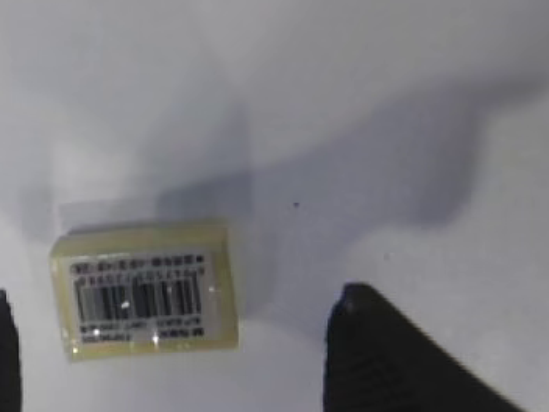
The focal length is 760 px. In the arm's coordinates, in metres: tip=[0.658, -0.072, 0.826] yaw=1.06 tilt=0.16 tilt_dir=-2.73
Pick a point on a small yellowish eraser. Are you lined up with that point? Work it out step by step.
Small yellowish eraser: at (142, 291)
Going straight down, the gripper lands at: (178, 259)
Gap right in the image ≈ -0.006 m
Gap up in the image ≈ -0.007 m
Image right, in the arm's axes = (cos(yaw), sin(yaw)) = (cos(1.06), sin(1.06)) = (0.489, 0.872)
Image up, in the arm's axes = (-sin(yaw), cos(yaw)) = (-0.872, 0.489)
Move = gap right * image right + gap up * image up = -0.006 * (0.489, 0.872) + (-0.007) * (-0.872, 0.489) = (0.003, -0.009) m
New position = tip + move = (0.658, -0.072) + (0.003, -0.009) = (0.661, -0.081) m
Length of the move = sqrt(0.003^2 + (-0.009)^2) = 0.009 m
Lined up (within 0.02 m)? 0.009 < 0.02, so yes
